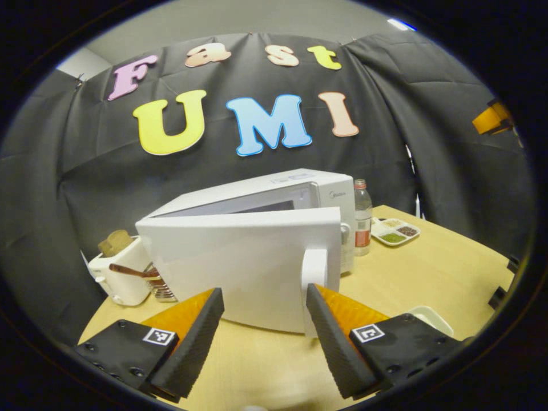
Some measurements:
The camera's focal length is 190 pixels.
Q: How far into the scene is the door at pixel (239,268), counting from the camera?
(1) 2 inches
(2) 4 inches
(3) 8 inches
(4) 5 inches
A: (3)
Q: please estimate depth for point (367,249)
(1) 34 inches
(2) 62 inches
(3) 11 inches
(4) 19 inches
A: (4)
Q: Which one is farther, camera-wise: point (127,123) or point (220,237)?
(1) point (220,237)
(2) point (127,123)
A: (2)
Q: Compared with point (383,164), is point (170,265) closer to the camera?
(1) Yes
(2) No
A: (1)
Q: Point (223,235) closer than 12 inches to the lens?
(1) No
(2) Yes
A: (2)
Q: Camera-to-point (201,99) range?
(1) 26 inches
(2) 14 inches
A: (1)
Q: how far between the door at pixel (239,268) and point (220,237)
(1) 2 inches
(2) 4 inches
(3) 1 inch
A: (1)
